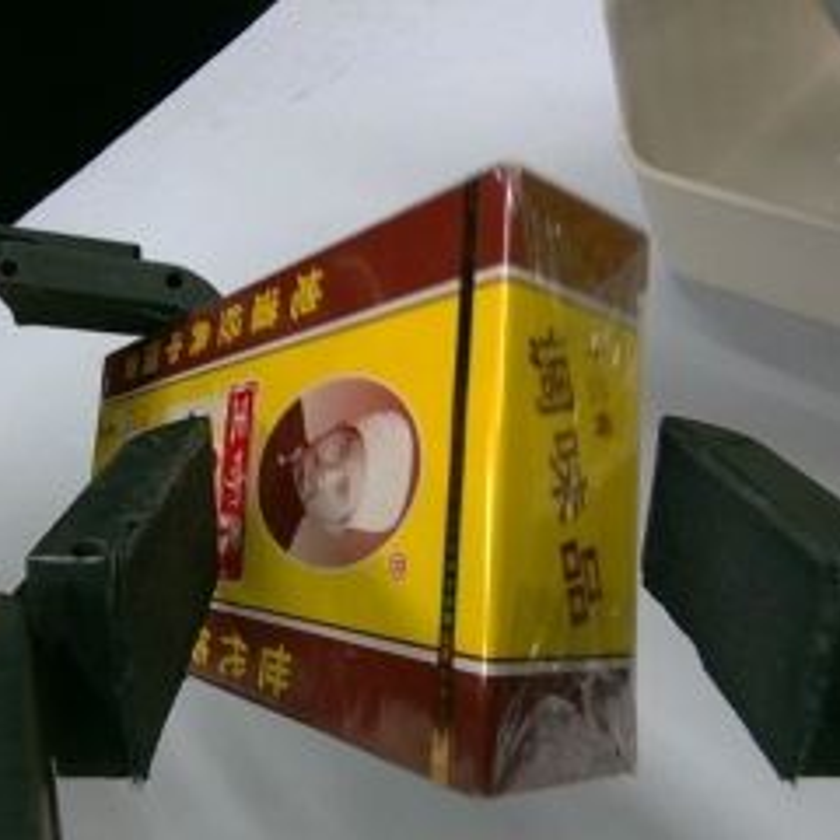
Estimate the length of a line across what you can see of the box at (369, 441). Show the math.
Physical span ~ 4.7 cm
Opposite edges: (361, 747), (376, 226)
Apparent span = sqrt((376 - 361)**2 + (747 - 226)**2) = 521 px
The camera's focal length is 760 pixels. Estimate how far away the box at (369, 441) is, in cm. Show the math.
Distance from the camera = focal length * physical span / apparent span = 760 * 4.7 / 521 = 6.9 cm
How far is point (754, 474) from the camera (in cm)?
9.7
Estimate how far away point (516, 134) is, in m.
0.323
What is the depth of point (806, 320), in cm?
21.6
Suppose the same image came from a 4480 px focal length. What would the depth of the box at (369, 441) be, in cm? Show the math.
Distance from the camera = focal length * physical span / apparent span = 4480 * 4.7 / 521 = 40.4 cm
